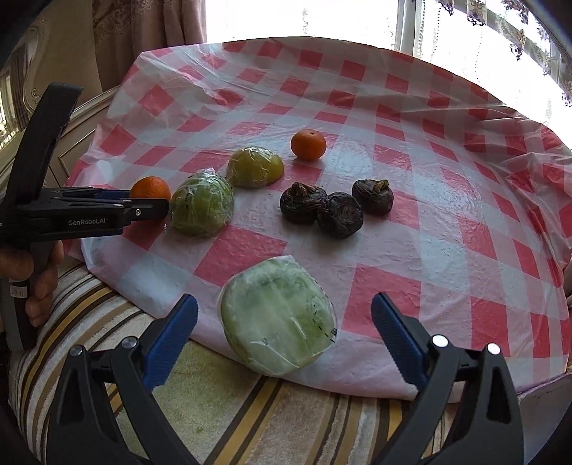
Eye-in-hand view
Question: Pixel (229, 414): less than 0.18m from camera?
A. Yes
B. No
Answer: A.

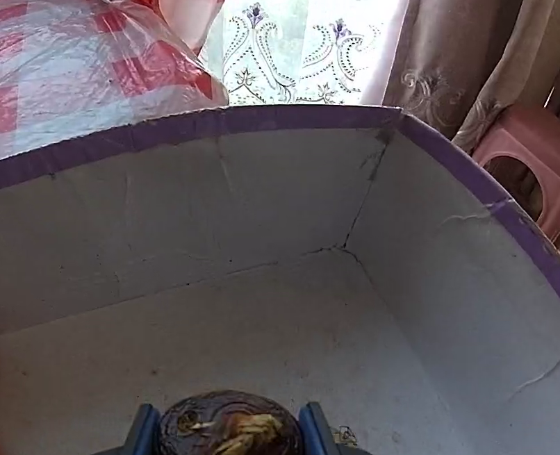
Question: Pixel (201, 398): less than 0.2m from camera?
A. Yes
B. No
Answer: A.

